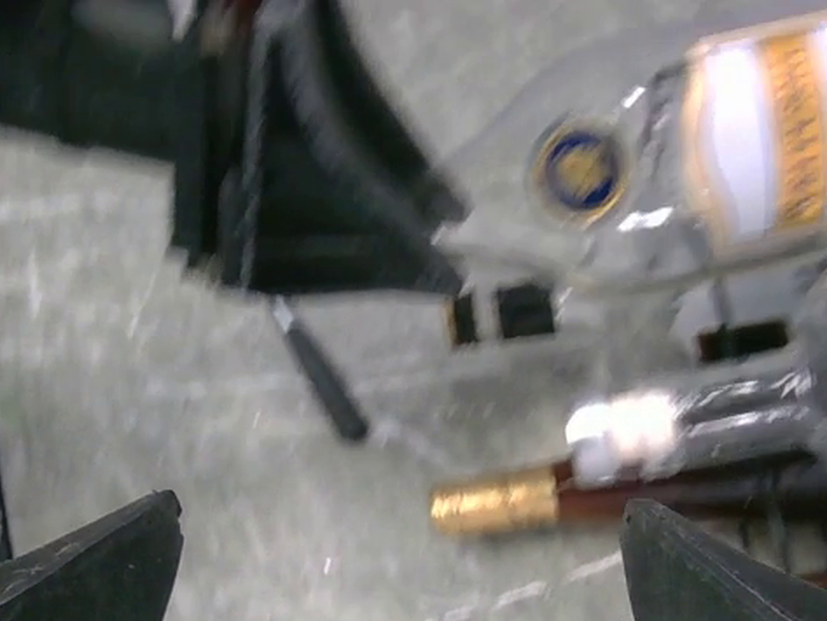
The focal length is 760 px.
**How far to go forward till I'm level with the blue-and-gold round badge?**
~5.1 inches

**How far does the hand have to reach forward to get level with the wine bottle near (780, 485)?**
~4.2 inches

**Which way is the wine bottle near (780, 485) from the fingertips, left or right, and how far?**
6.2 inches to the right

